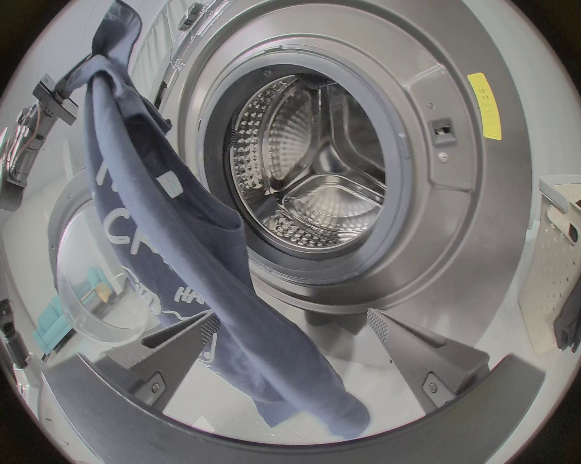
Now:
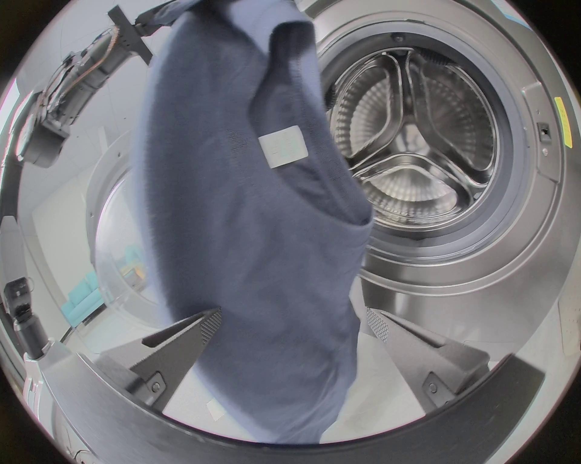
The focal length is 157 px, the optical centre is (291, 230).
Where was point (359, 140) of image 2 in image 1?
[288, 164]
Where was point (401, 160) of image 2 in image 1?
[323, 180]
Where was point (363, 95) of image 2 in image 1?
[288, 121]
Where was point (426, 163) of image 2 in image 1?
[346, 181]
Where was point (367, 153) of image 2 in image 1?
[294, 175]
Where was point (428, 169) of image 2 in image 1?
[350, 187]
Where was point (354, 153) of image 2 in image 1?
[284, 176]
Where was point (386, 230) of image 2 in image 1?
[293, 253]
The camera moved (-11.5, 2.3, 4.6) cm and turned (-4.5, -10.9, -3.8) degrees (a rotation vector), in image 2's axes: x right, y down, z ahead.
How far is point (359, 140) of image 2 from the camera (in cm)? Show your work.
Same point in image 1: (288, 164)
Lens distortion: too large to triangulate
Depth by eye ~ 42.2 cm
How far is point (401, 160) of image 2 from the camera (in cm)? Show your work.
Same point in image 1: (323, 180)
Lens distortion: too large to triangulate
Depth by eye ~ 35.8 cm
